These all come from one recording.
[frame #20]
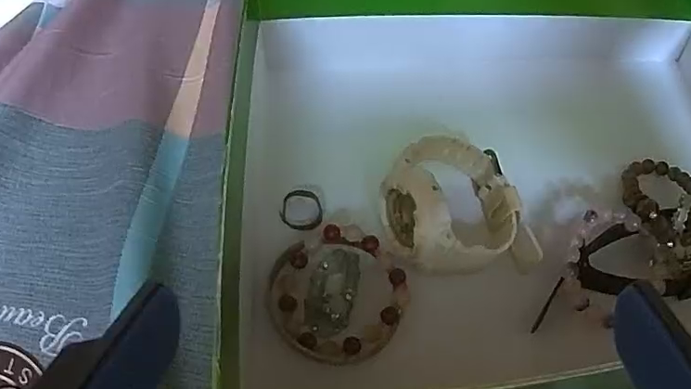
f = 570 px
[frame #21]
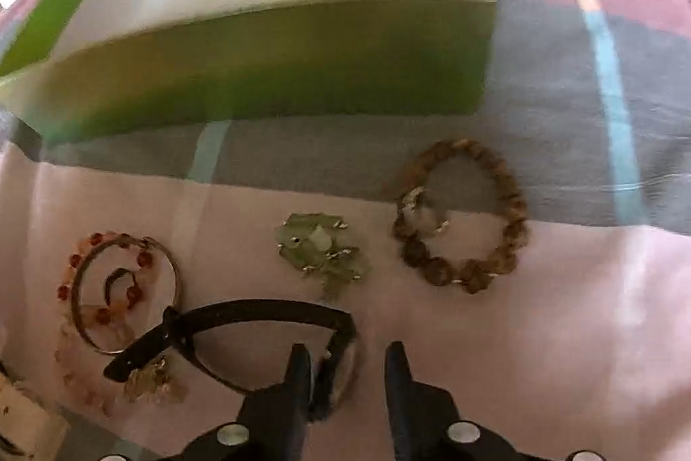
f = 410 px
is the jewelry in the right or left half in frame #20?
right
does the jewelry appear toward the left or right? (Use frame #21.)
right
